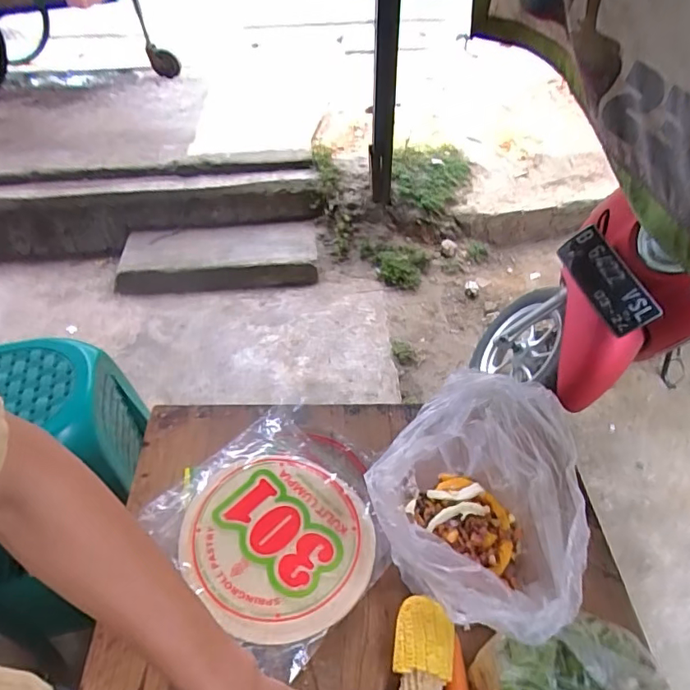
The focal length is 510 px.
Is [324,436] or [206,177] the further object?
[206,177]

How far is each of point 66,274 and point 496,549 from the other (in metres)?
2.568

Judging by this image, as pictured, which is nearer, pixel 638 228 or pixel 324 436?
pixel 324 436

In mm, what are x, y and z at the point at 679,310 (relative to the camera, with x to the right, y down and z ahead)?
(939, -98, 1420)

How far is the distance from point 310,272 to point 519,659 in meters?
2.073

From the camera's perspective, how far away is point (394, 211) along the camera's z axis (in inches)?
105.64

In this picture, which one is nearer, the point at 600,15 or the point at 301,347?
the point at 600,15

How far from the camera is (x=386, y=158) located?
2488mm

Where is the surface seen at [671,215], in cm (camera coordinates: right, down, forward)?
(82.3, -32.6, 127.6)

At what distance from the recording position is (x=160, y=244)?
8.445ft

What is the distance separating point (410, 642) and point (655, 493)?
5.481 feet

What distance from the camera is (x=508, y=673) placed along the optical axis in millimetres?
462

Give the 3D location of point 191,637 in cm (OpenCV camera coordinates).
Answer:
(-11.4, 21.7, 37.7)

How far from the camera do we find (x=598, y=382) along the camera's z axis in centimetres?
147.8

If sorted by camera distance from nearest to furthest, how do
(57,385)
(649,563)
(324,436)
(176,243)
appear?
1. (324,436)
2. (57,385)
3. (649,563)
4. (176,243)

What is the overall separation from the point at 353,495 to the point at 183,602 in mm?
316

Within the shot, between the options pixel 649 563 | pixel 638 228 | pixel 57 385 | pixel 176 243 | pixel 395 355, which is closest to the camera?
pixel 57 385

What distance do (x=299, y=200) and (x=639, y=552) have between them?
2120 mm

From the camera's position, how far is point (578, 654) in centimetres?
45.2

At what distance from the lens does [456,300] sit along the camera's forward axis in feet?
8.343

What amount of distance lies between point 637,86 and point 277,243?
5.339ft

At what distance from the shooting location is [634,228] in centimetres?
142.3

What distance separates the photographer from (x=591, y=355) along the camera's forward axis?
1467mm
